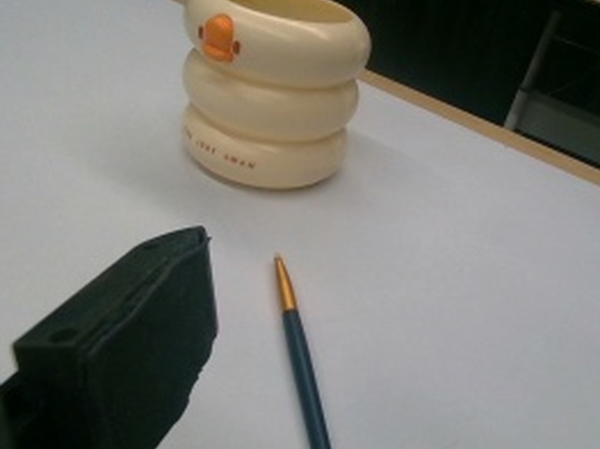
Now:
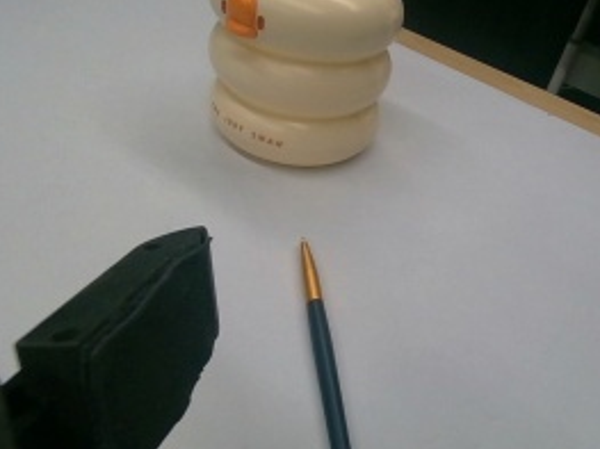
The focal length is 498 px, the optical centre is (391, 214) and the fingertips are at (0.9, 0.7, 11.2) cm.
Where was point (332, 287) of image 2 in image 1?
[307, 300]
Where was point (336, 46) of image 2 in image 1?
[308, 71]
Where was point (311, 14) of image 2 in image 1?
[285, 41]
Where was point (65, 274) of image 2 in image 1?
[33, 288]
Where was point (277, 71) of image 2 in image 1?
[250, 95]
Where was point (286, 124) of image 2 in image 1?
[258, 146]
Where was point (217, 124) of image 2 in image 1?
[189, 147]
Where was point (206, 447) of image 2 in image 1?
out of view
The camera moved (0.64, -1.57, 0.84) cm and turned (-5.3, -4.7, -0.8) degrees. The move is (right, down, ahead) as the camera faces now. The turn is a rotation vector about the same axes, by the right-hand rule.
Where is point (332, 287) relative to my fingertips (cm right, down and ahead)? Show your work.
Same point in image 1: (307, 300)
Lens distortion: small
With the camera's turn undone = (307, 300) rotated by (5.3, 4.7, 0.8) degrees = (348, 252)
Parallax in y = 252 - 287 = -35 px
Pixels from centre = 252 - 214 = 38 px
Depth = (focal length · move down - pixels from centre · move ahead) / parallax = (498 · (-1.57) - 38 · 0.84) / (-35) = (-781.86 - 31.92) / (-35) = -813.78 / (-35) = 23.3 cm
Right of the camera = (x - centre x) · depth / focal length = (332 - 391) · 23.3 / 498 = -2.8 cm
Down from the camera = (y - centre y) · depth / focal length = (287 - 214) · 23.3 / 498 = 3.4 cm
From the fingertips = (right, down, depth) - fingertips = (-2.8, 3.4, 23.3) - (0.9, 0.7, 11.2) = (-3.7, 2.7, 12.1) cm
Between the fingers? no
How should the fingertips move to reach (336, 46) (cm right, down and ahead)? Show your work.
Same point in image 1: (308, 71)
Lens distortion: small
With the camera's turn undone = (308, 71) rotated by (5.3, 4.7, 0.8) degrees = (350, 20)
Parallax in y = 20 - 46 = -26 px
Pixels from centre = 20 - 214 = -194 px
Depth = (focal length · move down - pixels from centre · move ahead) / parallax = (498 · (-1.57) - (-194) · 0.84) / (-26) = (-781.86 - (-162.96)) / (-26) = -618.9 / (-26) = 23.8 cm
Right of the camera = (x - centre x) · depth / focal length = (336 - 391) · 23.8 / 498 = -2.6 cm
Down from the camera = (y - centre y) · depth / focal length = (46 - 214) · 23.8 / 498 = -8.0 cm
From the fingertips = (right, down, depth) - fingertips = (-2.6, -8.0, 23.8) - (0.9, 0.7, 11.2) = (-3.5, -8.7, 12.6) cm
Between the fingers? no
